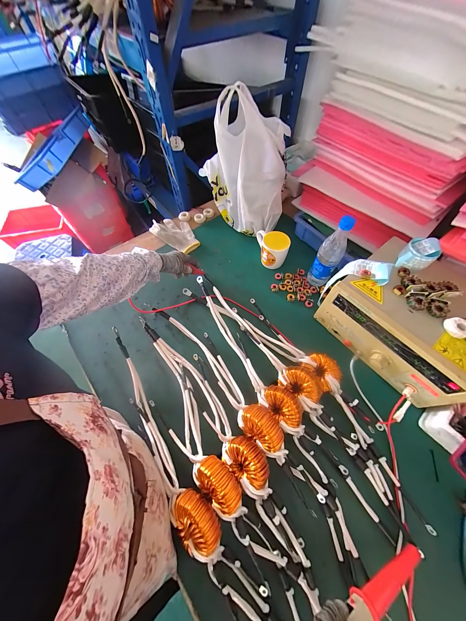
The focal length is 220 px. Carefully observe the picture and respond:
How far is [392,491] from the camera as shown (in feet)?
1.413

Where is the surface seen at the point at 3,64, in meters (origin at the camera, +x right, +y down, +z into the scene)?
(-1.097, -1.176, 1.035)

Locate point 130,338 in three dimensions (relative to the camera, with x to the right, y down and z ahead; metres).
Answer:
(-0.290, 0.079, 0.614)

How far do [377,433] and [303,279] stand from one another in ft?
1.448

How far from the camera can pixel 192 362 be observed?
569mm

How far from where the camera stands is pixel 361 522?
1.350ft

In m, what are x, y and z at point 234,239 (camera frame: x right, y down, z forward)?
(0.004, -0.254, 0.779)

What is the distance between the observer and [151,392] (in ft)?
1.774

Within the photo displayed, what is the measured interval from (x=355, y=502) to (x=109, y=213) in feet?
5.452

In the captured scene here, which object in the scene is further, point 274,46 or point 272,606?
point 274,46

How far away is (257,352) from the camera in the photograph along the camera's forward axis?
23.28 inches

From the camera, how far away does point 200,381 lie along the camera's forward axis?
544 millimetres

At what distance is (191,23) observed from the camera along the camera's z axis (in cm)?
65.2

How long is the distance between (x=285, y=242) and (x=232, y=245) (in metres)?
0.196

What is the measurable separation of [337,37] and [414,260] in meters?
0.575

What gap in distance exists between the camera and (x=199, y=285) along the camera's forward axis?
0.682 m

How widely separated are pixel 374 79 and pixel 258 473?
2.936 ft

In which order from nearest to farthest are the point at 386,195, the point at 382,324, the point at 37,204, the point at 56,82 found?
the point at 382,324, the point at 386,195, the point at 56,82, the point at 37,204

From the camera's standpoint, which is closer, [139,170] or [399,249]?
[399,249]

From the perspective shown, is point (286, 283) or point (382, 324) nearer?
point (382, 324)

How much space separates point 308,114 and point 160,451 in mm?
1269

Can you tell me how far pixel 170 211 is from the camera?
1163 millimetres

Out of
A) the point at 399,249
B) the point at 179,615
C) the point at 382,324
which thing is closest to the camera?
the point at 382,324
